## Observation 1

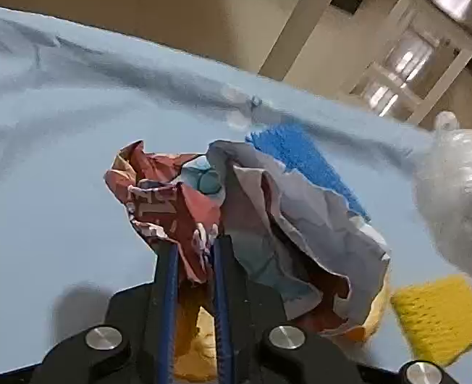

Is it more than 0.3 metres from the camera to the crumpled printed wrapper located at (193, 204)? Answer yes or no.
no
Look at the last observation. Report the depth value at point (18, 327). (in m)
approx. 0.166 metres
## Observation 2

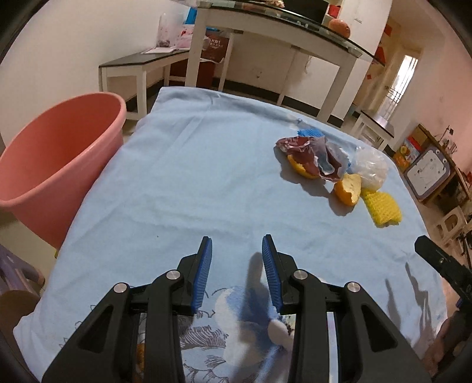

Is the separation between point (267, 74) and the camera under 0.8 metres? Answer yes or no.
no
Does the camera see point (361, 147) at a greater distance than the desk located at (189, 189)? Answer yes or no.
yes
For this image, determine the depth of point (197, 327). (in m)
approx. 0.090 metres
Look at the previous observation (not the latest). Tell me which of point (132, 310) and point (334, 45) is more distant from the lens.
point (334, 45)
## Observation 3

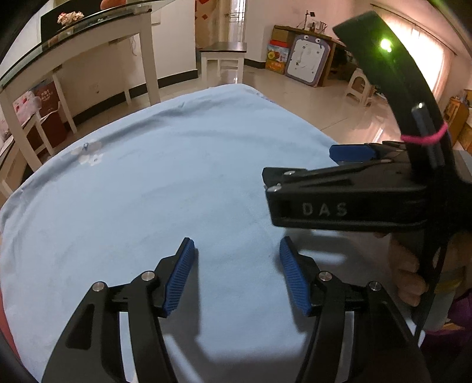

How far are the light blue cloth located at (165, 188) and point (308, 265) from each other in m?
approx. 0.127 metres
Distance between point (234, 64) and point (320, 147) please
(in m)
approx. 2.357 metres
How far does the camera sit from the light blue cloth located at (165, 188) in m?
approx. 0.150 metres
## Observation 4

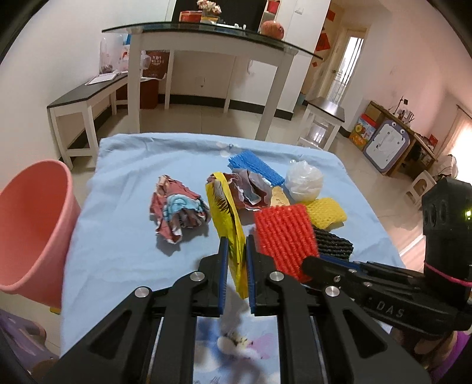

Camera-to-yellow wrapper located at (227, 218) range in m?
approx. 0.123 metres
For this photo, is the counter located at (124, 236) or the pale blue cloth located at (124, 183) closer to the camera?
the counter
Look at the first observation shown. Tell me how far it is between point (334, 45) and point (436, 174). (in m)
approx. 1.712 metres
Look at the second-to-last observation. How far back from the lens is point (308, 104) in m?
approx. 1.485 metres
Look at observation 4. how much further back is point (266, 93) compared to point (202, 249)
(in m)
approx. 1.565 metres
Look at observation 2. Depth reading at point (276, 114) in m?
approx. 0.282 metres
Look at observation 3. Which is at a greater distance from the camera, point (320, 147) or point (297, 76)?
point (297, 76)
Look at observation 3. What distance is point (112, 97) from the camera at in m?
approx. 1.231 metres
